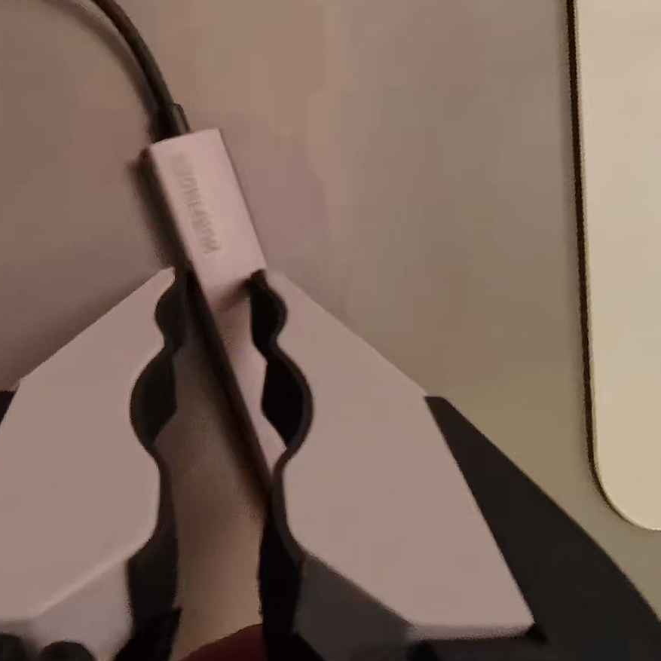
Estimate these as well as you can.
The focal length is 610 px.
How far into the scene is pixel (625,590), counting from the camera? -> Approximately 7.4 cm.
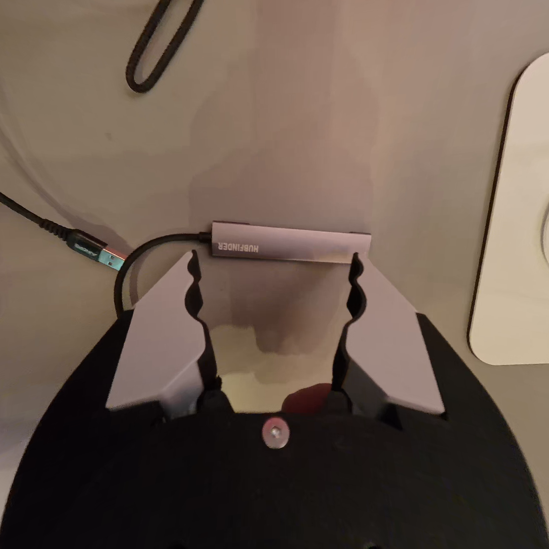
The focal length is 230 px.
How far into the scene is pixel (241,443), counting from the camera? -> Approximately 4.8 cm.
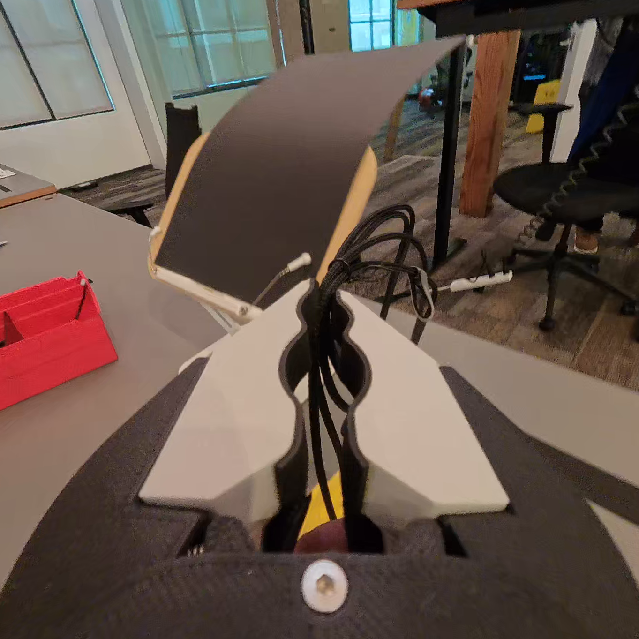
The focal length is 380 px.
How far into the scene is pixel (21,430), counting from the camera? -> Approximately 55.2 cm.
